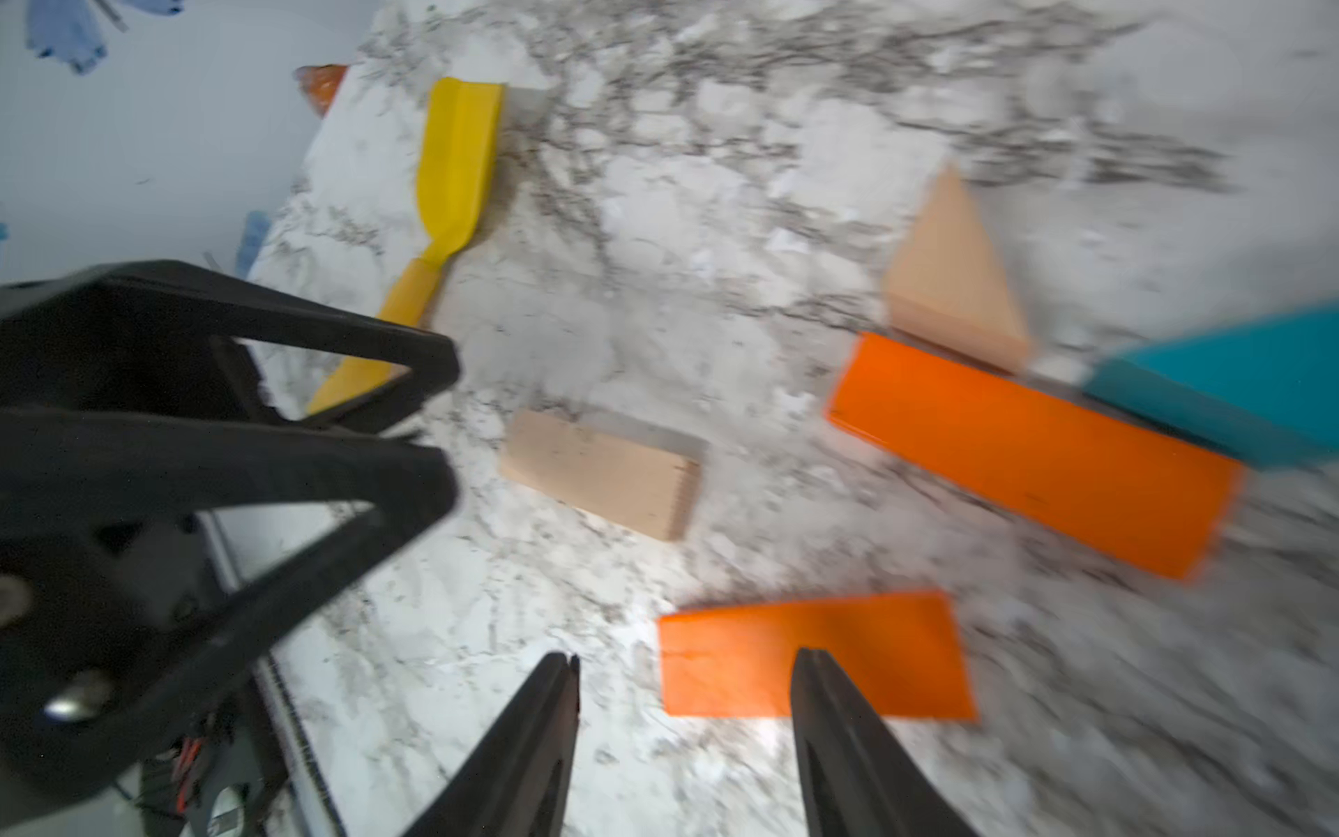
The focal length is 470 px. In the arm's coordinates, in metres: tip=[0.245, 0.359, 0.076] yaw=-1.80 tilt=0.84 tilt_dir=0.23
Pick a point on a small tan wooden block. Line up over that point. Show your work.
Small tan wooden block: at (634, 483)
Where the gripper would land: (747, 644)
Error right in the image ≈ -0.045 m
Error up in the image ≈ 0.048 m
Image right, in the arm's axes = (cos(yaw), sin(yaw)) = (cos(-1.80), sin(-1.80)) = (-0.227, -0.974)
Image up, in the arm's axes = (-sin(yaw), cos(yaw)) = (0.974, -0.227)
Move = error right * image right + error up * image up = -0.045 * (-0.227, -0.974) + 0.048 * (0.974, -0.227) = (0.057, 0.033) m
Goal = tip + move = (0.245, 0.359) + (0.057, 0.033) = (0.302, 0.392) m
Distance to move = sqrt(0.057^2 + 0.033^2) = 0.066 m
Already lined up (within 0.02 m)? 0.066 >= 0.02, so no
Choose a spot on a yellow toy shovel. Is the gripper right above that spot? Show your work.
Yellow toy shovel: at (453, 167)
Where the gripper would land: (747, 644)
Error right in the image ≈ -0.149 m
Error up in the image ≈ 0.207 m
Image right, in the arm's axes = (cos(yaw), sin(yaw)) = (cos(-1.80), sin(-1.80)) = (-0.227, -0.974)
Image up, in the arm's axes = (-sin(yaw), cos(yaw)) = (0.974, -0.227)
Move = error right * image right + error up * image up = -0.149 * (-0.227, -0.974) + 0.207 * (0.974, -0.227) = (0.235, 0.098) m
Goal = tip + move = (0.245, 0.359) + (0.235, 0.098) = (0.480, 0.457) m
Distance to move = sqrt(0.235^2 + 0.098^2) = 0.255 m
Lined up (within 0.02 m)? 0.255 >= 0.02, so no
